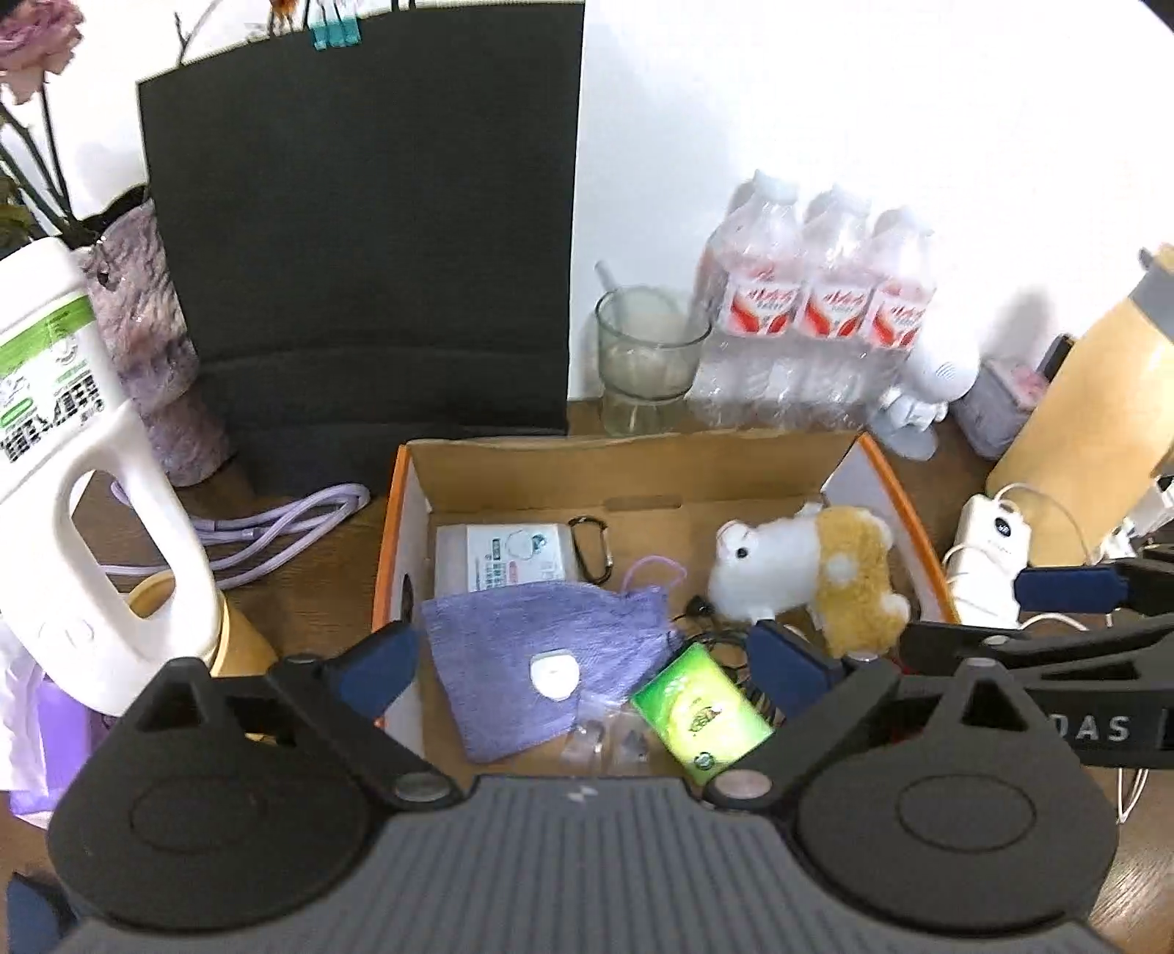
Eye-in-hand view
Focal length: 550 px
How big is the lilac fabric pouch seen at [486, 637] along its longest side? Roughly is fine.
Maybe 131 mm.
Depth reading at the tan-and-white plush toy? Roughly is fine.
It's about 299 mm away.
